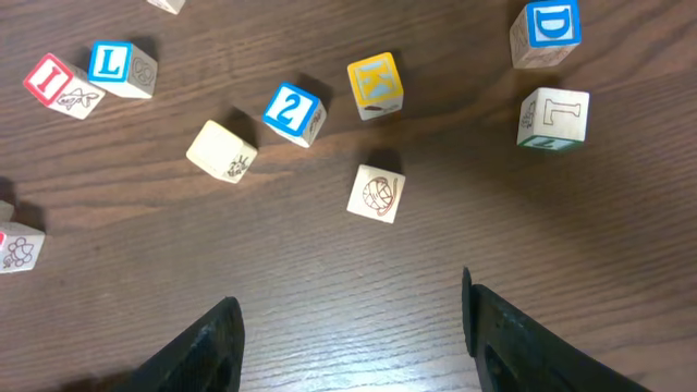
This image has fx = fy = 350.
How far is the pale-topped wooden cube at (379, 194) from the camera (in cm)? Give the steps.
True span ≈ 3.0 cm
Edges: (352, 187), (399, 200)
Span in the image = √((399 − 352)² + (200 − 187)²) = 49 px
Depth = focal length × true span / span in the image = 350 × 3.0 / 49 = 21.4 cm
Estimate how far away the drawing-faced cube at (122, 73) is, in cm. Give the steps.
True span ≈ 3.9 cm
Edges: (119, 95), (127, 42)
Span in the image = √((127 − 119)² + (95 − 42)²) = 54 px
Depth = focal length × true span / span in the image = 350 × 3.9 / 54 = 25.3 cm
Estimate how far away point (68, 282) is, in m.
0.268
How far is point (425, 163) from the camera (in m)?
0.250
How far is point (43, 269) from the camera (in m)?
0.271
